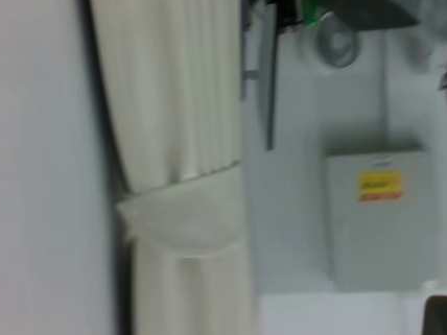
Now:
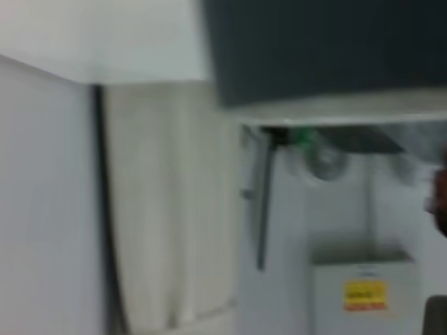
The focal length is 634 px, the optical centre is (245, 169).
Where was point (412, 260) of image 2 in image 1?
[426, 149]
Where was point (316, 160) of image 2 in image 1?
[328, 46]
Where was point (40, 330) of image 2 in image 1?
[28, 170]
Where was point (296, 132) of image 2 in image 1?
[305, 8]
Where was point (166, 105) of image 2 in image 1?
out of view
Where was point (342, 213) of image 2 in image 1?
[355, 103]
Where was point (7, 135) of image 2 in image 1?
out of view
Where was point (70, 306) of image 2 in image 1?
[62, 153]
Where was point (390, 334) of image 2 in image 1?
[403, 222]
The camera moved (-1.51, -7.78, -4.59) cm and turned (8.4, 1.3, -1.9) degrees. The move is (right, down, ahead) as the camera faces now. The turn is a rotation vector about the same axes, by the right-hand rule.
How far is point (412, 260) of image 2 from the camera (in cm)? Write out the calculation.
In image 1: (426, 149)
Lens distortion: small
Without the rotation = (426, 149) rotated by (-8.4, -1.3, 1.9) degrees = (411, 248)
Shift in y = 248 - 260 = -12 px
Pixels from centre = 248 - 169 = 79 px
Depth = (focal length * move down - pixels from centre * move ahead) / shift = (634 * (-7.78) - 79 * (-4.59)) / (-12) = (-4932.52 - (-362.61)) / (-12) = -4569.91 / (-12) = 380.8 cm
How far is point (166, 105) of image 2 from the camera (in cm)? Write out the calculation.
In image 1: out of view, so can't triangulate
Estimated depth: about 80.1 cm
